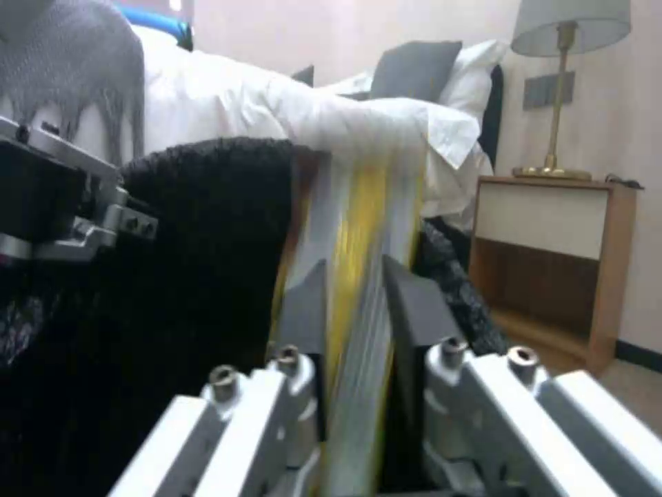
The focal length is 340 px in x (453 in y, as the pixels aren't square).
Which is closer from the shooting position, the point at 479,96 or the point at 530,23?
the point at 530,23

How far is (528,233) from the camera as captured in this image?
3.546 ft

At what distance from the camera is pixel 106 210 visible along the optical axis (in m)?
0.17

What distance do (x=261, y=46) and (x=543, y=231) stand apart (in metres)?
2.69

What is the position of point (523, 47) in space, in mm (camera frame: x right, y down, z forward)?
(681, -522, 1189)

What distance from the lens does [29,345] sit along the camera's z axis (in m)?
0.16

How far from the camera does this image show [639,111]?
1.12 m

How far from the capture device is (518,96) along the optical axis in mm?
1410

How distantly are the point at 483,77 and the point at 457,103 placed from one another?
14.8 centimetres

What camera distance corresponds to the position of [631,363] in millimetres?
1136

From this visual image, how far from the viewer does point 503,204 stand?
114.0 centimetres

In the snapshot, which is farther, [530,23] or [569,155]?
[569,155]

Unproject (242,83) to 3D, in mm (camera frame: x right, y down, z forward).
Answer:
(-178, -243, 683)

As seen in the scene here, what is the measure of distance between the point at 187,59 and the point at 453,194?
0.83m

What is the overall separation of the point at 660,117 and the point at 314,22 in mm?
2019

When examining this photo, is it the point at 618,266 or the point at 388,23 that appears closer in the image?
the point at 618,266

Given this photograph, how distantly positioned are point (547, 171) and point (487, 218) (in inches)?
8.18

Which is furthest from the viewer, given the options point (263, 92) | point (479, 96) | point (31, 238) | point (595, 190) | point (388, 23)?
point (388, 23)

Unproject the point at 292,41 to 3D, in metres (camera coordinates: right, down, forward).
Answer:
(-0.308, -1.214, 2.689)

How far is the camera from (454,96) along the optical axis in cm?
139.5

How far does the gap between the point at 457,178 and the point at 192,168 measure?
1000mm

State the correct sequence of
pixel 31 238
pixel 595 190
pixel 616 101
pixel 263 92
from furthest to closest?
pixel 616 101 > pixel 595 190 > pixel 263 92 > pixel 31 238

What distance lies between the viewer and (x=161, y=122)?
0.55 metres
